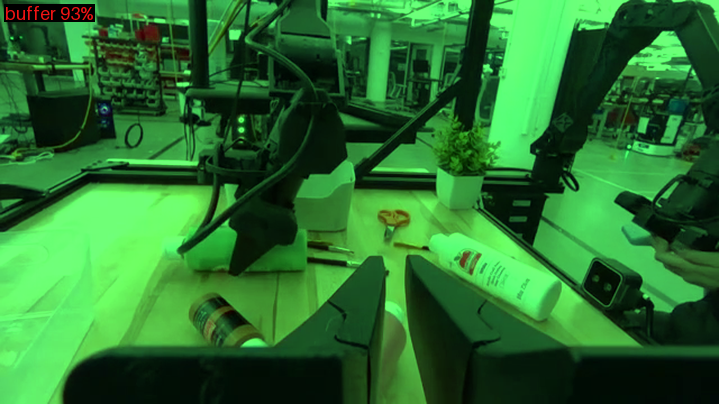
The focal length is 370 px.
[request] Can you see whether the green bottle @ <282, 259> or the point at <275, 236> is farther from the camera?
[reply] the green bottle @ <282, 259>
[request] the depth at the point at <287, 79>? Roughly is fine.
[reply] 35 centimetres
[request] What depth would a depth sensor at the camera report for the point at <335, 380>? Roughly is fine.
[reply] 4 centimetres
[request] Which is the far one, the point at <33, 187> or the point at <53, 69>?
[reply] the point at <53, 69>
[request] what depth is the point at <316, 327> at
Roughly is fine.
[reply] 6 centimetres
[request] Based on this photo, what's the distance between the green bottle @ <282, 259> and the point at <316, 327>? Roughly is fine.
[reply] 36 centimetres
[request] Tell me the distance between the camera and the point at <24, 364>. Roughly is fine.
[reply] 22 centimetres
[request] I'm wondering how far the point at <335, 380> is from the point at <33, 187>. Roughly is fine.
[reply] 70 centimetres
